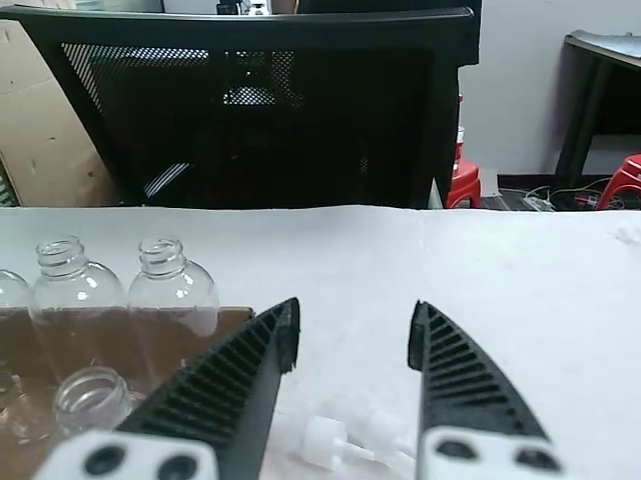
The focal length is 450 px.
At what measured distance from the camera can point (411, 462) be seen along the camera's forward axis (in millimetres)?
248

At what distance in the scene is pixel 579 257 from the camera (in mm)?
410

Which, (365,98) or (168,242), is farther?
(365,98)

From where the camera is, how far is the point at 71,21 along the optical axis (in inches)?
18.70

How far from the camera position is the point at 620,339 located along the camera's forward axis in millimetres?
330

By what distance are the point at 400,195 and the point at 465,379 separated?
0.564m

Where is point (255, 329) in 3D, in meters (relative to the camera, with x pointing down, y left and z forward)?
(0.024, 0.021, 0.124)

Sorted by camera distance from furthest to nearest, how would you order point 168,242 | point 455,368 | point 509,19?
point 509,19
point 168,242
point 455,368

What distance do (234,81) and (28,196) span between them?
2.525 feet

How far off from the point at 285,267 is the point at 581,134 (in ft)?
7.201

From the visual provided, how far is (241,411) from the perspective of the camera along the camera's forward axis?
0.091 m

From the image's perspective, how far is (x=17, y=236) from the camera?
1.376ft

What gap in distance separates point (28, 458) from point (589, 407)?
32.8 centimetres

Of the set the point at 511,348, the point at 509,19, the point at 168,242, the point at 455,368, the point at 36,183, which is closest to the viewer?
the point at 455,368

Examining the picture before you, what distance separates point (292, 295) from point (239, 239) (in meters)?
0.098

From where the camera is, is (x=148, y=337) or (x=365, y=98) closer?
(x=148, y=337)

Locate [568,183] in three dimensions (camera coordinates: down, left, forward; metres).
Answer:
(-0.287, -1.190, 2.274)

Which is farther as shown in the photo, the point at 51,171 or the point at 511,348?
the point at 51,171

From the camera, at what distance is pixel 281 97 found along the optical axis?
21.38 inches

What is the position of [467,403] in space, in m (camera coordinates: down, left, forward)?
(0.032, -0.027, 0.090)

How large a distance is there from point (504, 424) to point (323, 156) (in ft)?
1.783

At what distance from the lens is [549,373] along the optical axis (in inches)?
11.95

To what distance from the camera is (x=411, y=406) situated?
284 millimetres
